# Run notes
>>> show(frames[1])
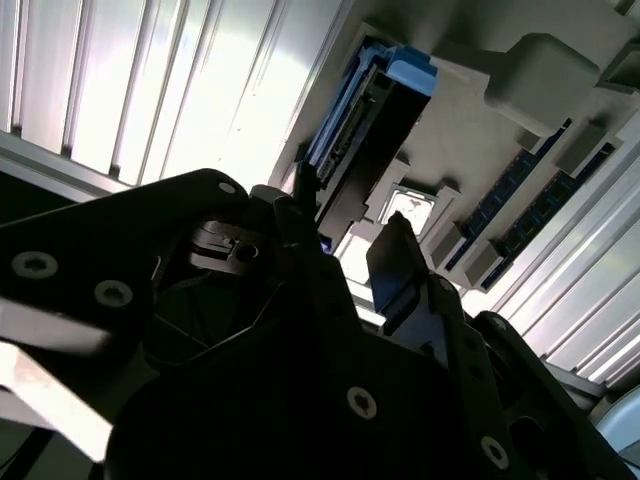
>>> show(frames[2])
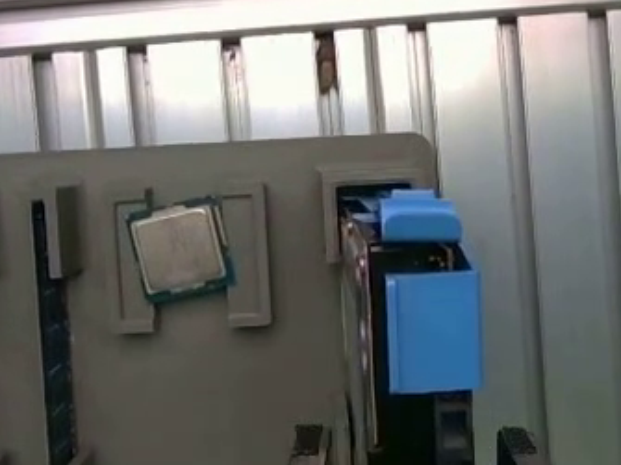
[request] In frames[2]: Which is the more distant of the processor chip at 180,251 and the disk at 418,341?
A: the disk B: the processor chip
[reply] B
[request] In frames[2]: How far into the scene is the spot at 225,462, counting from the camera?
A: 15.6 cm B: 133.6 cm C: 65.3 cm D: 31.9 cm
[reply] D
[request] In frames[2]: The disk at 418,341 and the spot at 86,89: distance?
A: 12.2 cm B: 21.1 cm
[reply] B
